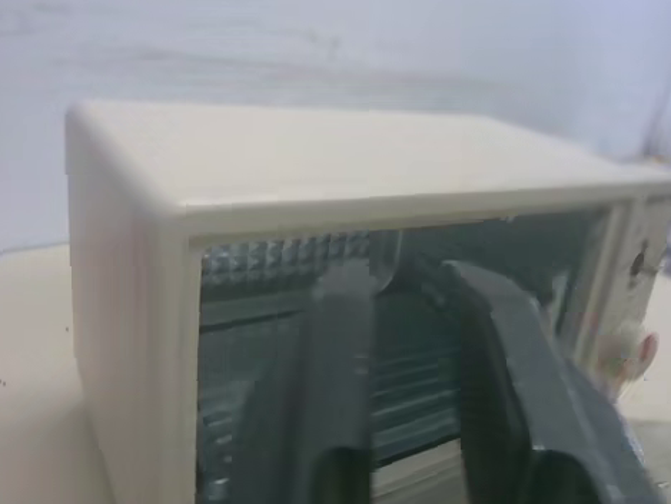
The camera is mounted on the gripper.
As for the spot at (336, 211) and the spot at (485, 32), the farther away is the spot at (485, 32).
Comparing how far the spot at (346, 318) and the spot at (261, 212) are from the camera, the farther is the spot at (261, 212).
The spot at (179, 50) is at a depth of 575 mm.
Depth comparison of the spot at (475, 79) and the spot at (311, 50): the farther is the spot at (475, 79).
